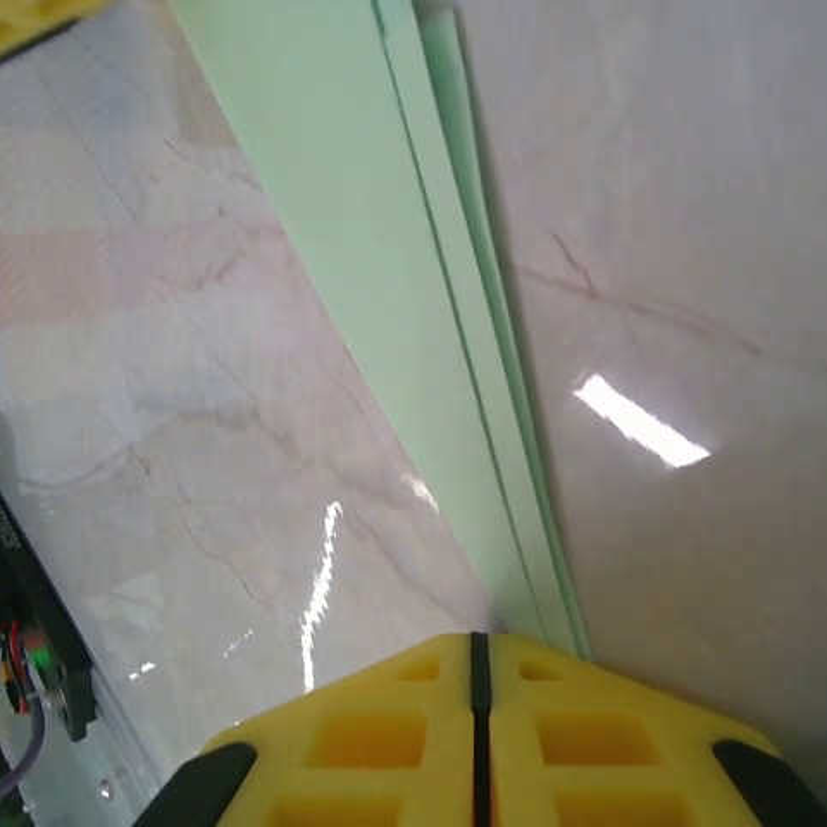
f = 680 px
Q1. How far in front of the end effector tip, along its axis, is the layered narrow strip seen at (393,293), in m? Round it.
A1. Looks like 0.02 m.

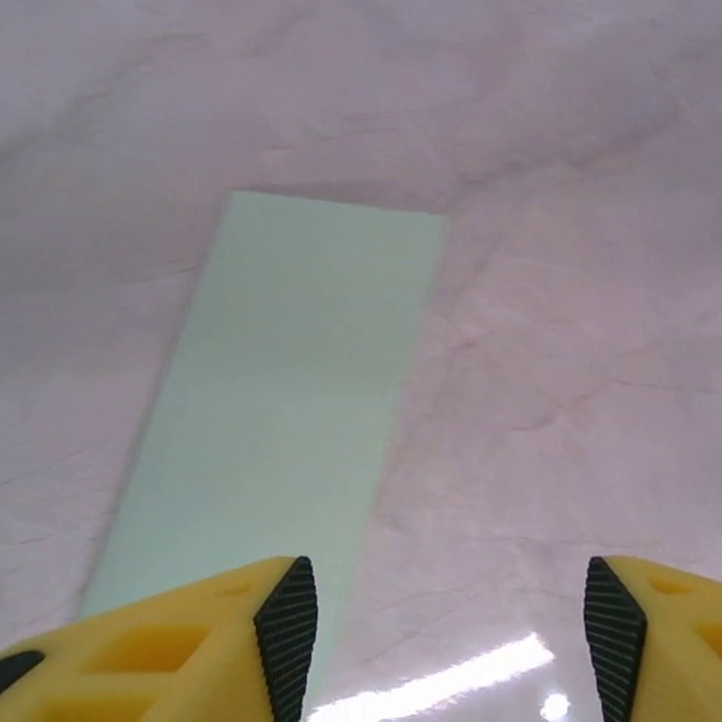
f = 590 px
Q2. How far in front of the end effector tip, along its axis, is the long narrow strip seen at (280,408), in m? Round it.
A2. Looks like 0.15 m.

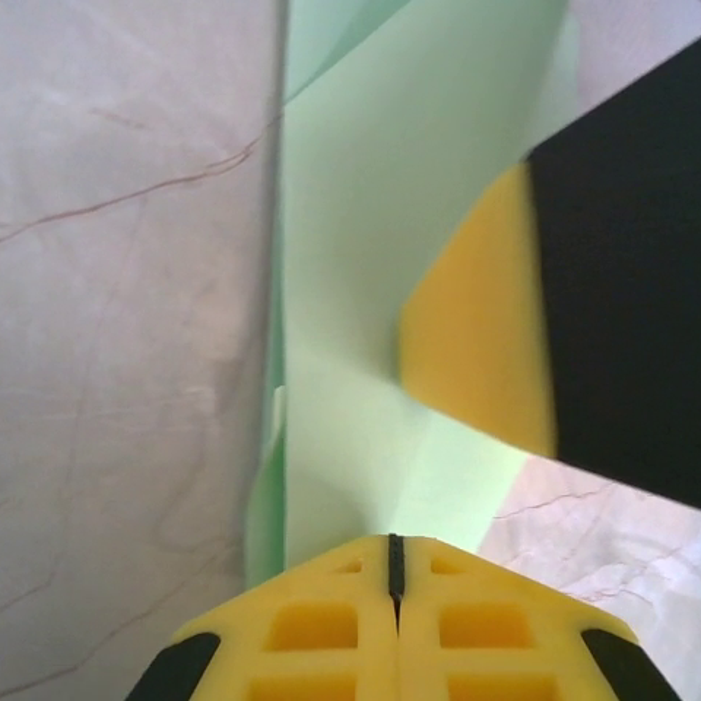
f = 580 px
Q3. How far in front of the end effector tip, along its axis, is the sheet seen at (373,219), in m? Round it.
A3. Looks like 0.04 m.

